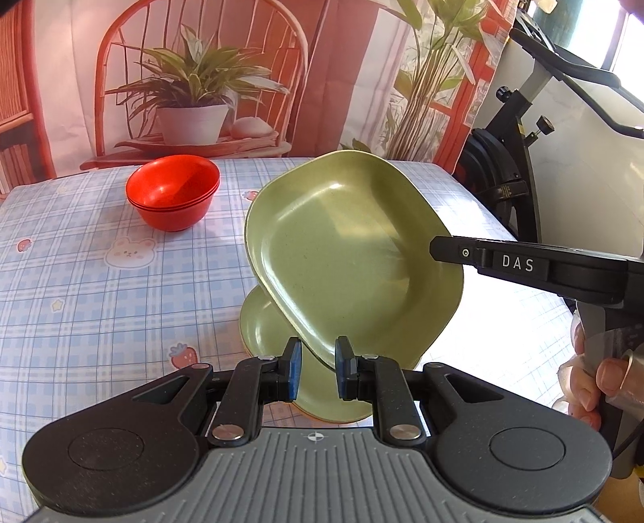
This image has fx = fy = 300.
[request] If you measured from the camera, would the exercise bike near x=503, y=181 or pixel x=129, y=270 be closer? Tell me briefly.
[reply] Pixel x=129, y=270, it seems.
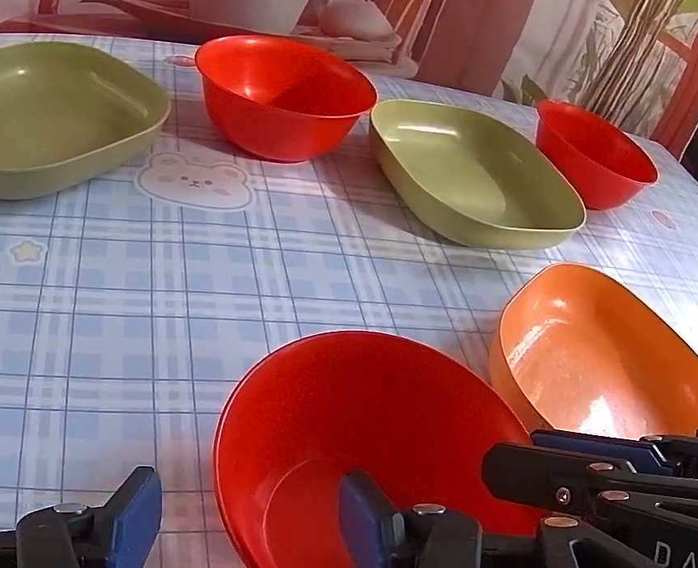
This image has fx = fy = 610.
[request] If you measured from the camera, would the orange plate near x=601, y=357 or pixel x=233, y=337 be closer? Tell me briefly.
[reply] Pixel x=233, y=337, it seems.
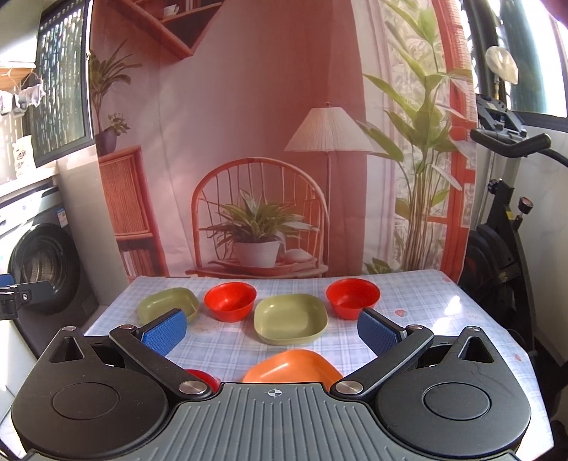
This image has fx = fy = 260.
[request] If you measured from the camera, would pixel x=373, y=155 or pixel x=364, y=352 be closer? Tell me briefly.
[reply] Pixel x=364, y=352, it seems.
